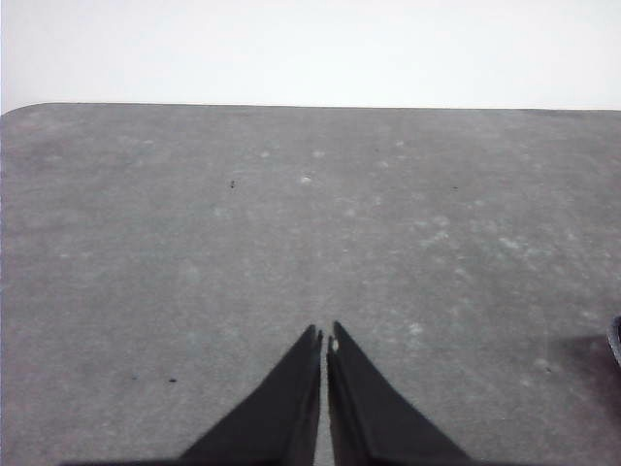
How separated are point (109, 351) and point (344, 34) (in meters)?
0.55

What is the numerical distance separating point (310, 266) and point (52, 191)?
280 mm

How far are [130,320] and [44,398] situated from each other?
6.6 centimetres

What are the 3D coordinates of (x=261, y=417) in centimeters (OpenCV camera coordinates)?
(-1.1, 3.3, 7.9)

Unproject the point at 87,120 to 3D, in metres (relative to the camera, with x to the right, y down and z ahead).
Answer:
(-0.328, -0.155, 0.618)

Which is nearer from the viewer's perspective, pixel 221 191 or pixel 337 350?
pixel 337 350

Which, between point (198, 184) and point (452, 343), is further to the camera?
point (198, 184)

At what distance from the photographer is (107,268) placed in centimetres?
33.7

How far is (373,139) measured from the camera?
59.6 cm

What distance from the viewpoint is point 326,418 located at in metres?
0.23

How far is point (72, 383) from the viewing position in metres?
0.25

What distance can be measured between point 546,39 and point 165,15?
0.56 metres

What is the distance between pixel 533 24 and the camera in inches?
25.72

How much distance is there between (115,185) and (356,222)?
0.820ft

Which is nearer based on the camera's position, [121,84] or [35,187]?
[35,187]

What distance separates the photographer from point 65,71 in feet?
2.15

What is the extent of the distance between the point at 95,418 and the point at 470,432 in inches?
7.66

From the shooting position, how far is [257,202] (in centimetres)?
43.5

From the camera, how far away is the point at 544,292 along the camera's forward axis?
1.082ft

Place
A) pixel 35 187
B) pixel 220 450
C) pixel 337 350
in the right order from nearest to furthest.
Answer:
pixel 220 450
pixel 337 350
pixel 35 187

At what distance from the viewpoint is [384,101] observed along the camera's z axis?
2.323 ft

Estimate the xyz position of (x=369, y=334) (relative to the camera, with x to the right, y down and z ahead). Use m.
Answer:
(0.030, 0.067, 0.288)

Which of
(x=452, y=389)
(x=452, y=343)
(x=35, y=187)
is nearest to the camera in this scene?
(x=452, y=389)
